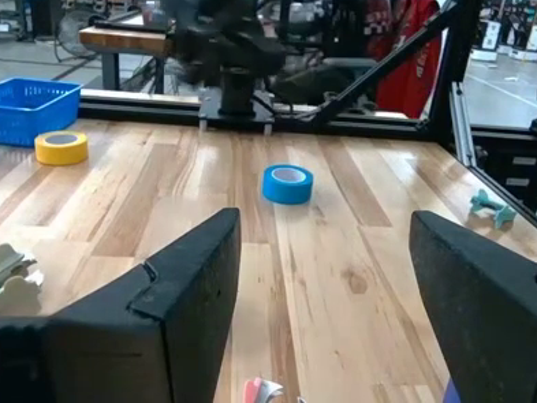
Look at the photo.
Compute the distance along the gripper's forward axis from the finger tips to the blue tape roll at [287, 183]. No need to be exact. about 15 in
Should the hand be moved left or right to match up with the blue tape roll at [287, 183]? left
